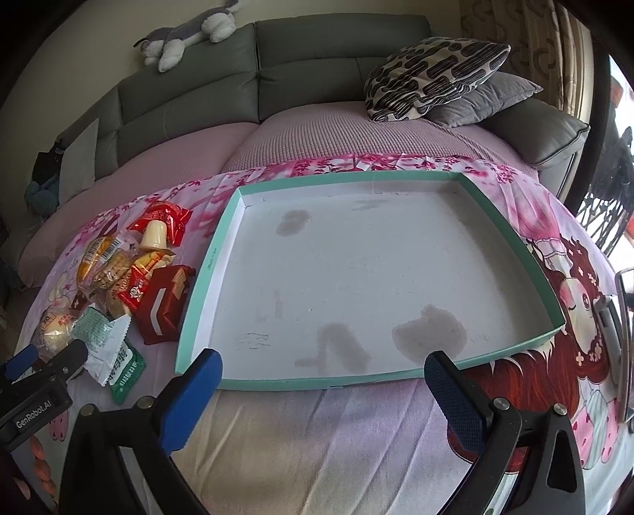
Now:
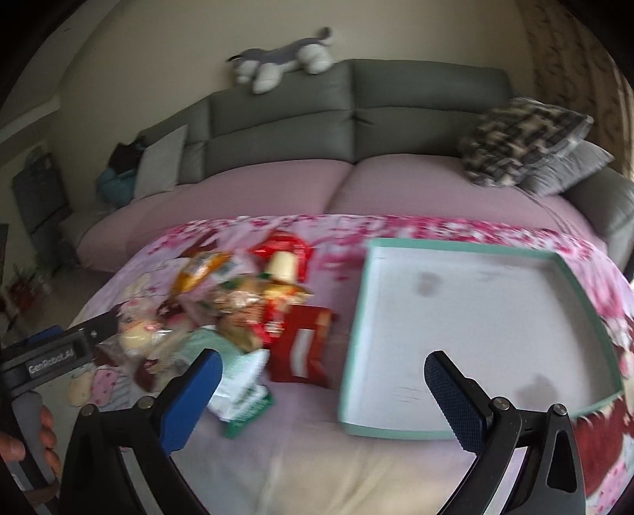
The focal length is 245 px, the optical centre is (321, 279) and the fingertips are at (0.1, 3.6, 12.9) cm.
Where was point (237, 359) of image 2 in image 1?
[102, 327]
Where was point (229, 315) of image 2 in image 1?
[108, 290]
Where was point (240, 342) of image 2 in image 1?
[117, 313]
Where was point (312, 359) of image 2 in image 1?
[165, 316]
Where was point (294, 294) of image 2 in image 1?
[161, 259]
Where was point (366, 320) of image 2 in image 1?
[218, 269]
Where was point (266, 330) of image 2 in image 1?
[132, 297]
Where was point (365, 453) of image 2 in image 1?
[215, 406]
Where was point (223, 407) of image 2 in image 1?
[100, 373]
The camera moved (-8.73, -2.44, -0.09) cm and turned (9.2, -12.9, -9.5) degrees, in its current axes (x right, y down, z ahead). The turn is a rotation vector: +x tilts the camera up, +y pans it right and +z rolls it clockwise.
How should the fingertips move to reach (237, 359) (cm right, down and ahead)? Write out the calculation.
Match in image 1: (102, 327)
Lens distortion: too large to triangulate
Depth: about 17.0 cm
Right of the camera: about -6.4 cm
Down from the camera: about 6.0 cm
Offset = (right, down, depth) - fingertips = (-6.4, 6.0, 17.0) - (0.1, 3.6, 12.9) = (-6.5, 2.4, 4.1) cm
Between the fingers? no
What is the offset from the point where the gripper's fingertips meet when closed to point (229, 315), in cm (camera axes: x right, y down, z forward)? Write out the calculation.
Match in image 1: (108, 290)
Lens distortion: too large to triangulate
Depth: about 22.2 cm
Right of the camera: about -8.9 cm
Down from the camera: about 3.4 cm
Offset = (right, down, depth) - fingertips = (-8.9, 3.4, 22.2) - (0.1, 3.6, 12.9) = (-9.0, -0.2, 9.3) cm
Between the fingers? no
